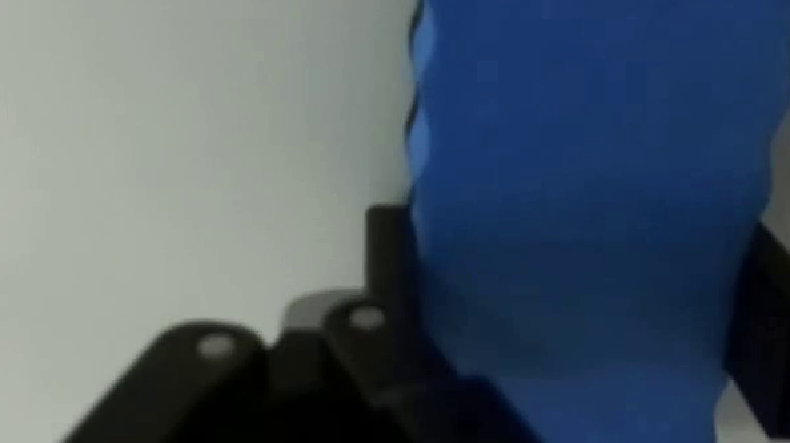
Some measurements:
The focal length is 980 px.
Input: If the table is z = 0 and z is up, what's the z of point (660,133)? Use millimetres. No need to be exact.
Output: 22
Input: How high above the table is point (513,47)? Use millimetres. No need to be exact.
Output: 20
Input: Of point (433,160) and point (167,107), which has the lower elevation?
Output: point (167,107)
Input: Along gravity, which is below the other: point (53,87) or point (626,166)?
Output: point (53,87)
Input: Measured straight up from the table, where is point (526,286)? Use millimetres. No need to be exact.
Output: 22
